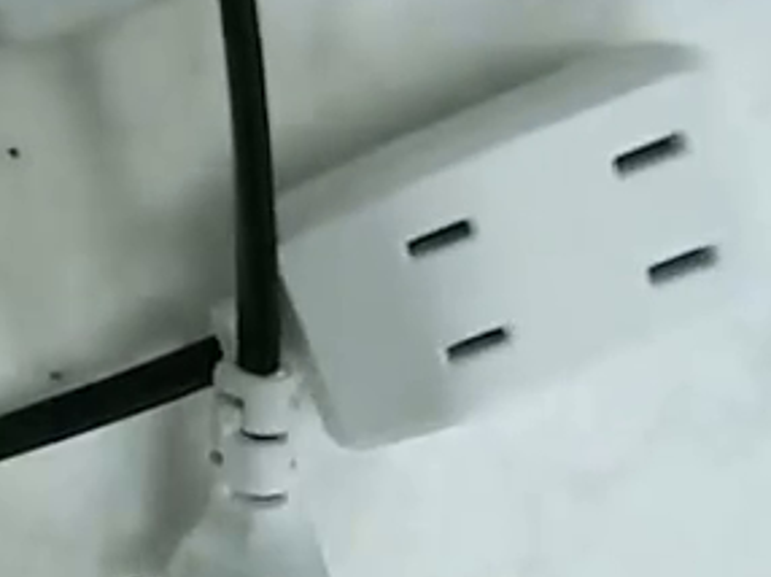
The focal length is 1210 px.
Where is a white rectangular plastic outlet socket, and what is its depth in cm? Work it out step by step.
Location: (524, 238)
Edge pixels: (303, 337), (718, 154)
Size in pixels = √((718 − 303)² + (337 − 154)²) = 454 px
Real size ≈ 4.7 cm
Distance from the camera = focal length × real size ÷ size in pixels = 1210 × 4.7 ÷ 454 = 12.5 cm
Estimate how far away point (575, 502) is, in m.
0.159
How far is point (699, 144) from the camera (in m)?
0.126
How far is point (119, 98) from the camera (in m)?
0.141
